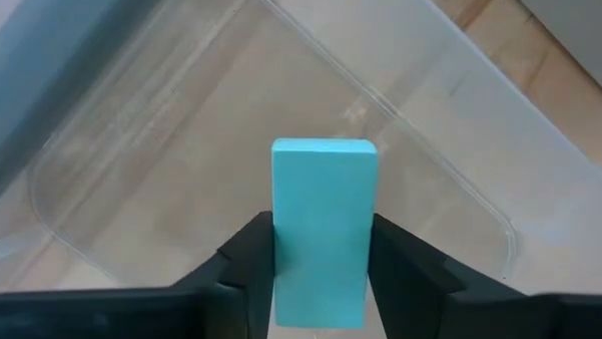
Estimate the camera's range to the point at (592, 72). (Unit: cm) A rough figure will do.

13

the camera and the light blue bar at (322, 231) less than 20 centimetres apart? Write 1 for yes and 0 for no.

1

please estimate depth for the point at (277, 67)
(Unit: cm) A rough figure will do.

12

Is it the case that the point at (432, 309) is closer to the camera than the point at (298, 18)? Write 1 for yes and 0 for no.

1

What depth would a depth sensor at the camera report for the point at (9, 122) in cm? A rough figure will do.

10

Checking: how far is the point at (343, 107) from my camera right now in cm? A rough figure will do.

12

I want to know how far the point at (298, 18) is from the light blue bar at (322, 231). (Unit: cm) A rough figure will do.

8

What's the depth to the point at (215, 132) in cm? A rough figure will do.

12

